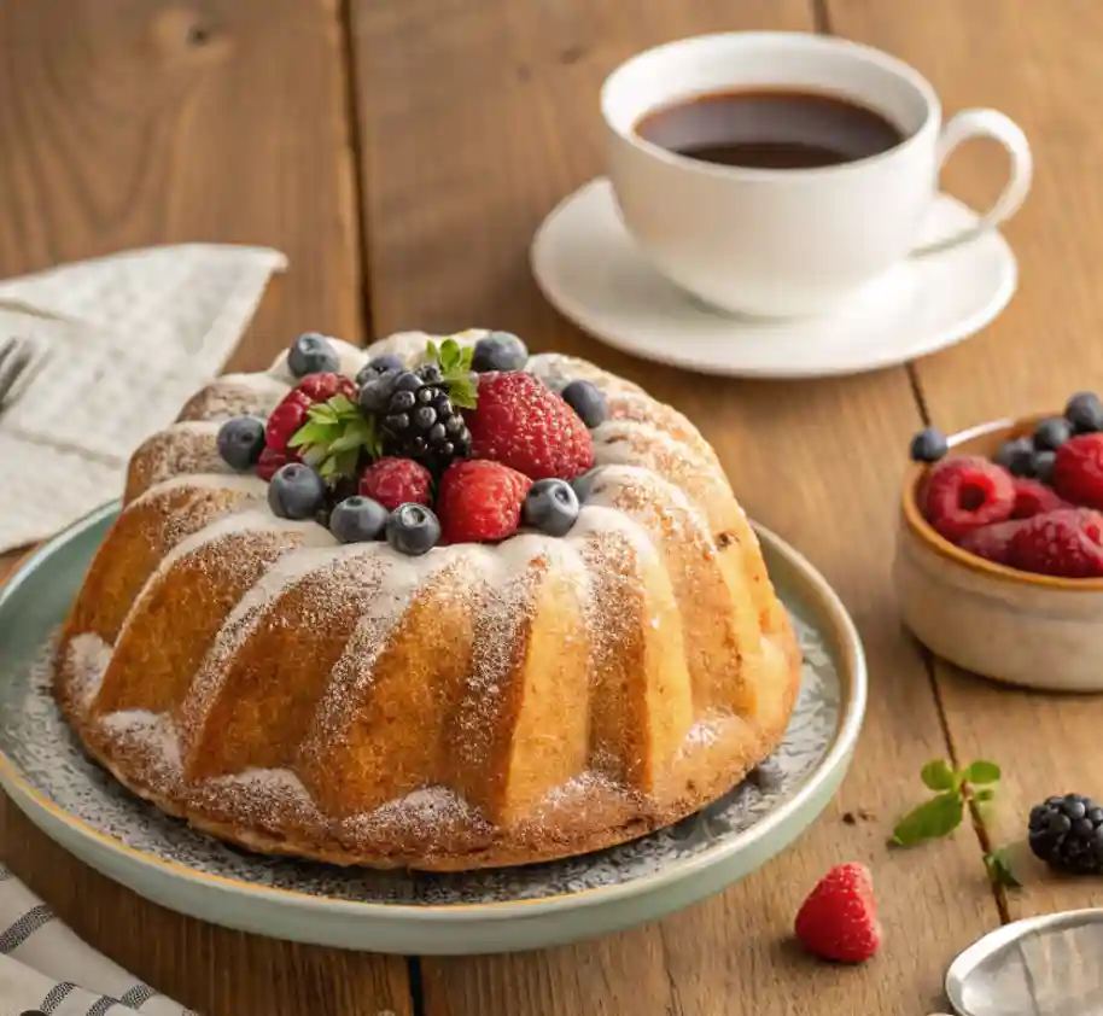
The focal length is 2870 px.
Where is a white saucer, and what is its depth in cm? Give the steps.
Pixel: (748, 344)
Edge pixels: (538, 282), (998, 311)
Size in pixels = √((998 - 538)² + (311 - 282)²) = 461 px
True size ≈ 16.2 cm
Depth = focal length × true size / size in pixels = 2870 × 16.2 / 461 = 100.9 cm
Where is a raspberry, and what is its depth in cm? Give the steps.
Pixel: (527, 428)
Edge pixels: (479, 397), (590, 467)
Size in pixels = √((590 - 479)² + (467 - 397)²) = 131 px
True size ≈ 3.5 cm
Depth = focal length × true size / size in pixels = 2870 × 3.5 / 131 = 76.7 cm
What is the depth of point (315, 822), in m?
0.733
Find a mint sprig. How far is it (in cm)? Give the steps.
Pixel: (946, 800)
Edge pixels: (893, 845), (994, 763)
Size in pixels = √((994 - 893)² + (845 - 763)²) = 130 px
True size ≈ 3.6 cm
Depth = focal length × true size / size in pixels = 2870 × 3.6 / 130 = 79.5 cm
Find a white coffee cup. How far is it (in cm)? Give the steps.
Pixel: (789, 206)
Edge pixels: (608, 170), (1028, 181)
Size in pixels = √((1028 - 608)² + (181 - 170)²) = 420 px
True size ≈ 14.3 cm
Depth = focal length × true size / size in pixels = 2870 × 14.3 / 420 = 97.7 cm
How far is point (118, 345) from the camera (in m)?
1.018
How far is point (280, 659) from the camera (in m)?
0.746
